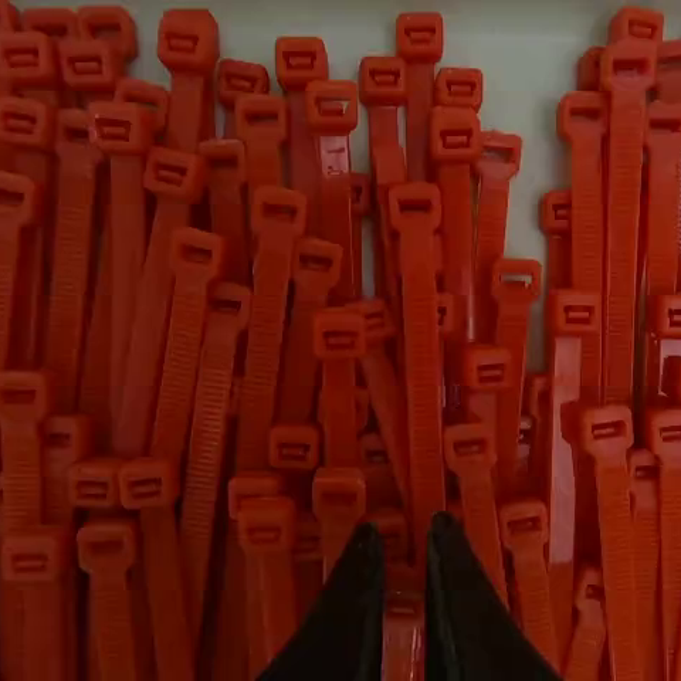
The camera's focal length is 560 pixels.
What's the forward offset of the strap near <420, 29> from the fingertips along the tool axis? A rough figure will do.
around 5 centimetres

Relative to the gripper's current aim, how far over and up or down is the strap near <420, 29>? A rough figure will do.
0 centimetres right and 8 centimetres up

